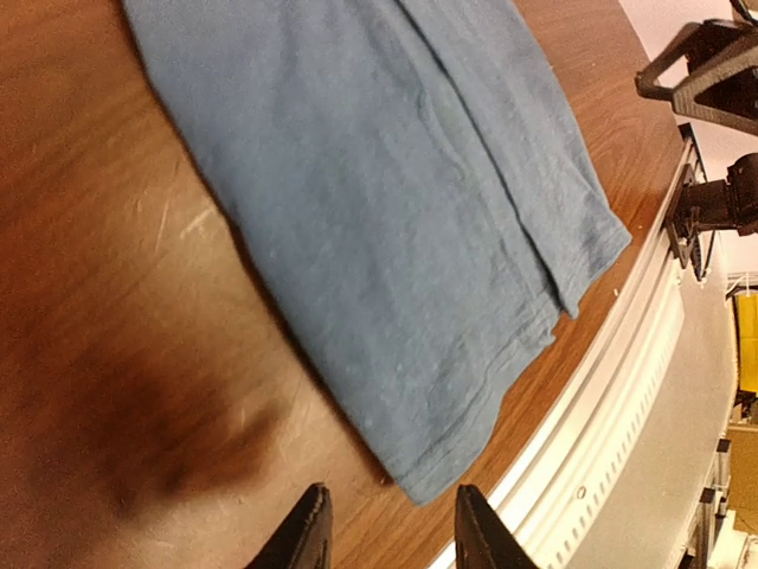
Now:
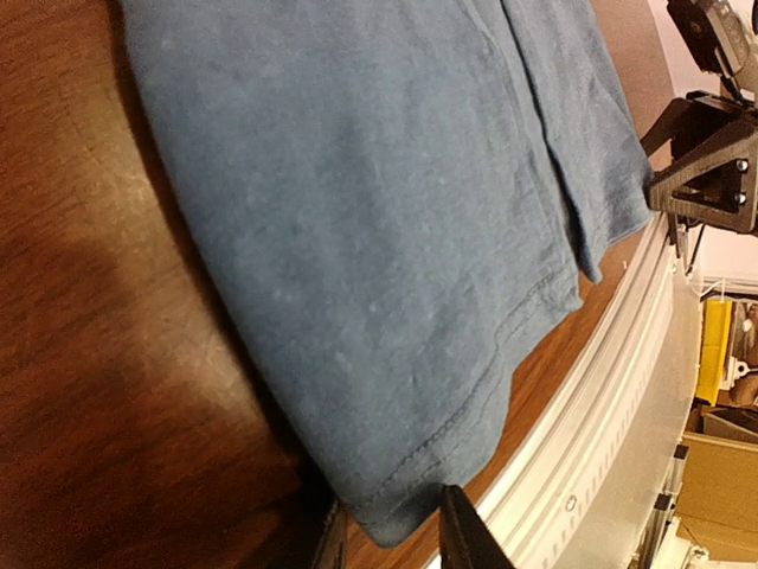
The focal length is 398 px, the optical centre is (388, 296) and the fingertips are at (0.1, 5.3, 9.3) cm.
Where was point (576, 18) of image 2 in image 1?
[540, 101]
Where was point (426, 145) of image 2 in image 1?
[422, 262]
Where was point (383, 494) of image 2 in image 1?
[415, 470]
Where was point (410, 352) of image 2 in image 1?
[424, 389]
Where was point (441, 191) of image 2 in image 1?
[435, 288]
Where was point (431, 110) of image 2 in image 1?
[423, 236]
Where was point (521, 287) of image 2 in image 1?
[503, 336]
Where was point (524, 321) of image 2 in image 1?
[508, 359]
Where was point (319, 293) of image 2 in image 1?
[368, 366]
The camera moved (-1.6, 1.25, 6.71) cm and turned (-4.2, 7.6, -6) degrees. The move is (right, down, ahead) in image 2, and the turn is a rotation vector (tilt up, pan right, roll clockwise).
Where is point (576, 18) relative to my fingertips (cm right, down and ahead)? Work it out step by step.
Same point in image 1: (540, 101)
Lens distortion: too large to triangulate
Depth by eye ≈ 16.7 cm
Right of the camera ≈ 10.4 cm
Down from the camera ≈ -15.4 cm
Offset = (right, down, depth) - fingertips = (10.4, -15.4, 16.7) - (0.1, 5.3, 9.3) = (10.3, -20.7, 7.4) cm
Is that point where the fingertips would close? no
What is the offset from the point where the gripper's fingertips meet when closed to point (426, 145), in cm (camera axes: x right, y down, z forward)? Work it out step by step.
Same point in image 1: (422, 262)
Lens distortion: too large to triangulate
Depth by eye ≈ 9.9 cm
Right of the camera ≈ 1.0 cm
Down from the camera ≈ -4.0 cm
Offset = (right, down, depth) - fingertips = (1.0, -4.0, 9.9) - (0.1, 5.3, 9.3) = (0.9, -9.3, 0.6) cm
Is that point where the fingertips would close? no
